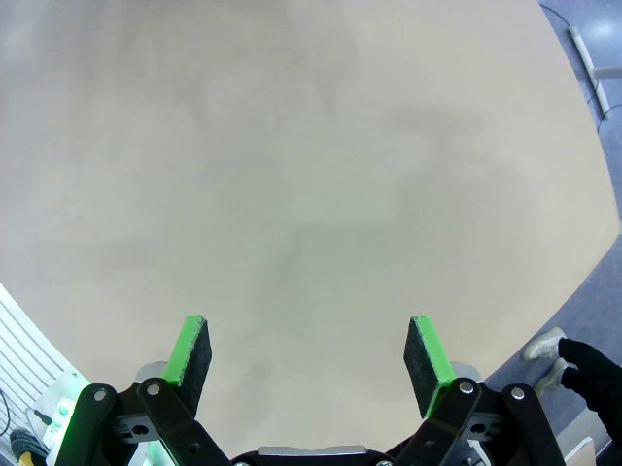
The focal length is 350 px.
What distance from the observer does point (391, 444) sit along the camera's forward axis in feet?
1.17

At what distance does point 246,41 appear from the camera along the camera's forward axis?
22.9 centimetres

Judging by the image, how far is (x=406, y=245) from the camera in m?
0.29

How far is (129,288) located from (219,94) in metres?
0.17

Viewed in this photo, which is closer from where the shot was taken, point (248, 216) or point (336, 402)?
point (248, 216)

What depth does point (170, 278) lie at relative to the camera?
0.27 meters

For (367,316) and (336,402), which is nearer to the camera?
(367,316)

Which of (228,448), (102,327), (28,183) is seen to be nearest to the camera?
(28,183)

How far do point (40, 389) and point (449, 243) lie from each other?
24.19 inches

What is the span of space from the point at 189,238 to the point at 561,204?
14.67 inches

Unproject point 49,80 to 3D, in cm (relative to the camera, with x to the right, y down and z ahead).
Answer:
(-21.3, -13.0, 20.5)

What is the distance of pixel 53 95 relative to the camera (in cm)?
21.0

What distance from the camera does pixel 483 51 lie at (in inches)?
10.18

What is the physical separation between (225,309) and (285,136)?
0.15 meters

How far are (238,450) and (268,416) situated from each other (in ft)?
0.21

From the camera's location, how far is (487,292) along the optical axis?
12.74 inches

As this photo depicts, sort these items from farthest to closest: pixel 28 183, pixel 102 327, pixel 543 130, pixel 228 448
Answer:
pixel 228 448
pixel 543 130
pixel 102 327
pixel 28 183

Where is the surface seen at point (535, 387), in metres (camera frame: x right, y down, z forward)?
(1.298, 0.859, 1.634)

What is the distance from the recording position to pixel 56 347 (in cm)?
26.3

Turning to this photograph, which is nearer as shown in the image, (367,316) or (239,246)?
(239,246)

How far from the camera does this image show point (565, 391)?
1732 millimetres

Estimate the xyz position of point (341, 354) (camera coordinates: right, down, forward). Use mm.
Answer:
(27, 105, 311)

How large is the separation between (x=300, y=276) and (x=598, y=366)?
5.646 ft
